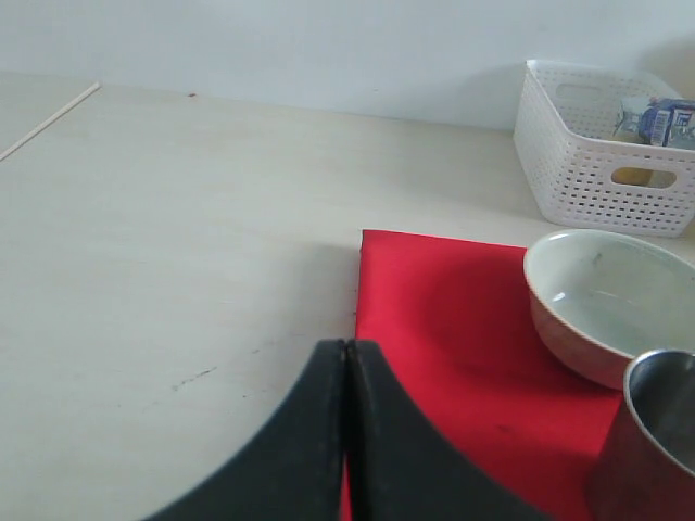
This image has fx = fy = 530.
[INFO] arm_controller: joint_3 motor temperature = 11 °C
Find the depth of the surface at (x=188, y=143). Roughly is fine.
Roughly 57 cm.
Need depth of the surface at (x=181, y=48) from the camera. Roughly is fine.
Roughly 64 cm.
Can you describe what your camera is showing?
My dark gripper is over a pale tabletop, with a red cloth, a light bowl and a metallic cup on the right and a perforated basket behind them.
How far would I have to move to get from the surface at (x=517, y=35) to the pale table at (x=163, y=271) in a straight line? Roughly is fine.
Roughly 45 cm.
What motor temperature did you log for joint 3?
The logged motor temperature for joint 3 is 11 °C.
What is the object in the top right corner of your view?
A white plastic basket.
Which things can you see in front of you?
I can see a pale table, a red cloth, a bowl, a metal cup, a thin stick and a white basket with some packaging in it.
